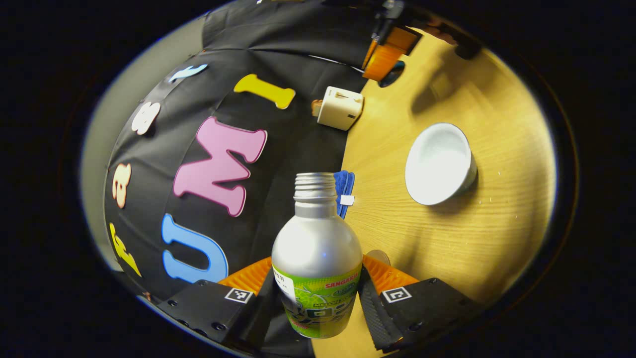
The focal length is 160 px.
Tell me: the spot at column 259, row 274 or the toaster located at column 340, row 108, which is nearer the camera? Reply in plain English. -> In this photo, of the spot at column 259, row 274 and the toaster located at column 340, row 108, the one closer to the camera is the spot at column 259, row 274.
Need the farther of the spot at column 282, row 81 and the spot at column 248, row 169 from the camera. Reply in plain English. -> In terms of distance to the camera, between the spot at column 282, row 81 and the spot at column 248, row 169 the larger belongs to the spot at column 282, row 81.
Which is nearer to us in this shot, the spot at column 212, row 158 or the spot at column 378, row 265? Reply in plain English. -> Of the spot at column 212, row 158 and the spot at column 378, row 265, the shallower in depth is the spot at column 378, row 265.
I want to know how far the spot at column 315, row 119 is from the camera. Reply in plain English. -> Relative to the camera, the spot at column 315, row 119 sits at a depth of 26.8 inches.
What's the as-the-crow-flies distance from the toaster located at column 340, row 108 to the spot at column 203, row 152? Reply in plain English. -> The segment joining the toaster located at column 340, row 108 and the spot at column 203, row 152 has a length of 22.2 inches.
how far away is the spot at column 203, row 152 from the camera in this shot
Reply in plain English. -> The distance from the camera to the spot at column 203, row 152 is 19.0 inches.
